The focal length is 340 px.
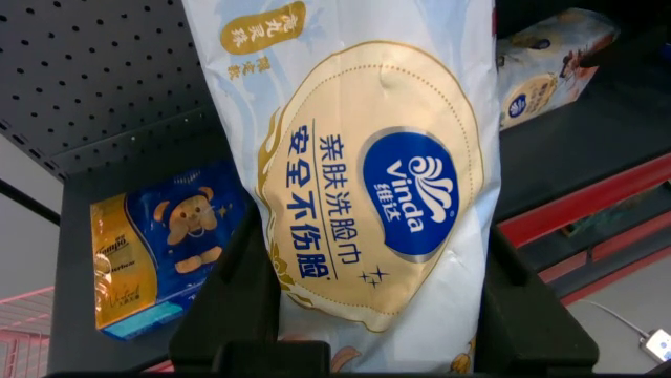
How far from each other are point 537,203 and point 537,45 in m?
0.183

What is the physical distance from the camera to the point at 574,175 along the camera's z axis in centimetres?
42.4

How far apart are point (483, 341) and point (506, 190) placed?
1.267ft

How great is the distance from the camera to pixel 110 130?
47.2 centimetres

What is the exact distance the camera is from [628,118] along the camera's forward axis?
1.538ft

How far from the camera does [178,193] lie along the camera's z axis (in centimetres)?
39.0

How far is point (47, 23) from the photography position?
0.364 metres

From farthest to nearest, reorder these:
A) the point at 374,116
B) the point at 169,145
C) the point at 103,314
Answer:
the point at 169,145 → the point at 103,314 → the point at 374,116

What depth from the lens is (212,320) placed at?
7.1 centimetres

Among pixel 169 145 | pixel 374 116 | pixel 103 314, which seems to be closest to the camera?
pixel 374 116

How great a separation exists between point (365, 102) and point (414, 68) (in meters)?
0.011

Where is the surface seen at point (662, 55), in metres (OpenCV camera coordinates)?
(0.504, -0.213, 0.521)

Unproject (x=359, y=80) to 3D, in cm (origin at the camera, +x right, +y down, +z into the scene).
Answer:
(0.5, -2.1, 6.3)

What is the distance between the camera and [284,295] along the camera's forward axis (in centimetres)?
8.0

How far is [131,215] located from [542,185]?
0.478 m

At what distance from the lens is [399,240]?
68 millimetres

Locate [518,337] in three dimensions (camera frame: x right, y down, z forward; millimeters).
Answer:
(37, 28, 68)

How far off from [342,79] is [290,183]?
2.3 centimetres

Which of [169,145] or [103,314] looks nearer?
[103,314]

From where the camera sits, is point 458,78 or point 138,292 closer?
point 458,78

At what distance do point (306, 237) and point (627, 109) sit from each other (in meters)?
0.598

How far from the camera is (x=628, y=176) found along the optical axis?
1.395 ft
